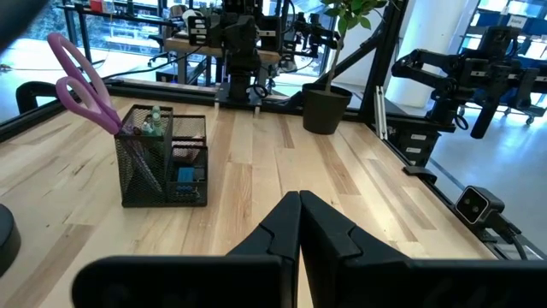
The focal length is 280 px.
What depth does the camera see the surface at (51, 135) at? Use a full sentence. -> The distance between the lens and the surface at (51, 135) is 18.7 in.
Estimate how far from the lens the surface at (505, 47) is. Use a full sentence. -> The photo places the surface at (505, 47) at a depth of 26.4 in.
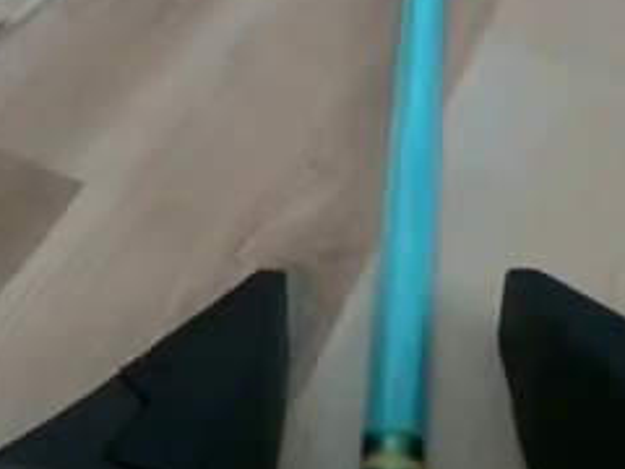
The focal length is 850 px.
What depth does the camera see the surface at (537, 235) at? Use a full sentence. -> The distance between the lens and the surface at (537, 235) is 4.6 in.
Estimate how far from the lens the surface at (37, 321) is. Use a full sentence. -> The photo places the surface at (37, 321) at a depth of 4.3 in.
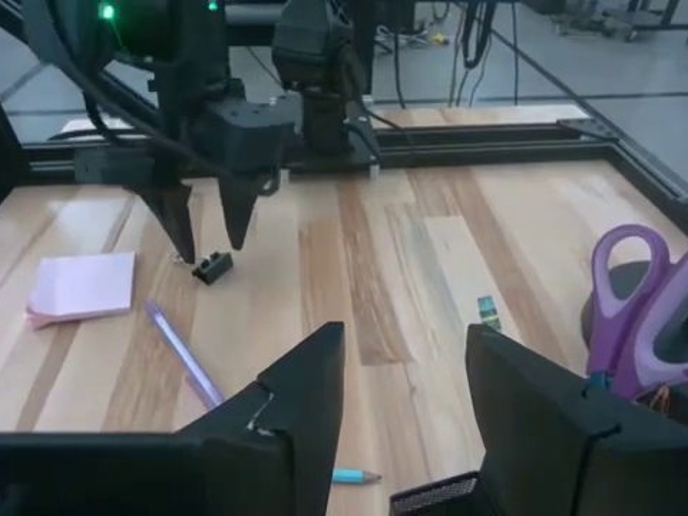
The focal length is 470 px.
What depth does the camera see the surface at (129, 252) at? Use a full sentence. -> The distance between the lens and the surface at (129, 252) is 17.1 in.
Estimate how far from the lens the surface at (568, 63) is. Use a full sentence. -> The photo places the surface at (568, 63) at a depth of 137.8 in.
